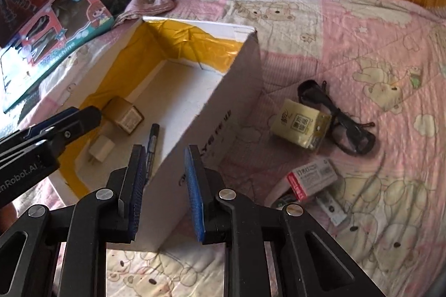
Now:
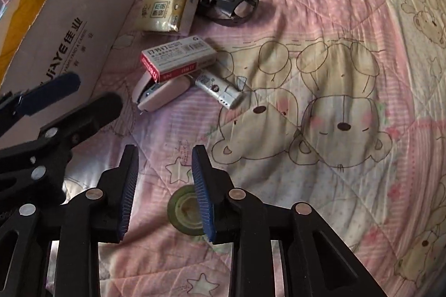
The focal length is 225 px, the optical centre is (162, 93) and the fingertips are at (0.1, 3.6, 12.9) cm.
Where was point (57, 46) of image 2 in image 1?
[208, 138]
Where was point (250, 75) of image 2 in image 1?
[354, 201]
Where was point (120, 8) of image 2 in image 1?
[253, 98]
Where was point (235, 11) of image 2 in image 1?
[358, 145]
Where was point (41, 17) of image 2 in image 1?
[207, 108]
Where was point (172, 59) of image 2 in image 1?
[314, 183]
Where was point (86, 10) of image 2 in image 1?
[236, 101]
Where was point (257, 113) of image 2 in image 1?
[351, 231]
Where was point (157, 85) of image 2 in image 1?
[292, 199]
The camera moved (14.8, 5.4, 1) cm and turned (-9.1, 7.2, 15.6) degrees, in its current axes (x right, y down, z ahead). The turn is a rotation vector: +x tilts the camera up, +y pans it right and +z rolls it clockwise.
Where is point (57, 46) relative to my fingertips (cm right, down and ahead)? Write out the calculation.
Same point in image 1: (208, 138)
Lens distortion: too large to triangulate
Depth by eye ~ 23.8 cm
Right of the camera ~ -12.2 cm
Down from the camera ~ -5.5 cm
From the fingertips = (right, down, depth) - fingertips = (-12.2, -5.5, 23.8) - (0.1, 3.6, 12.9) = (-12.3, -9.1, 10.9) cm
Between the fingers? no
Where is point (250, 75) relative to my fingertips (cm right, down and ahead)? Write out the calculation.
Same point in image 1: (354, 201)
Lens distortion: too large to triangulate
Depth by eye ~ 20.6 cm
Right of the camera ~ 8.6 cm
Down from the camera ~ -1.7 cm
From the fingertips = (right, down, depth) - fingertips = (8.6, -1.7, 20.6) - (0.1, 3.6, 12.9) = (8.5, -5.3, 7.7) cm
Between the fingers? no
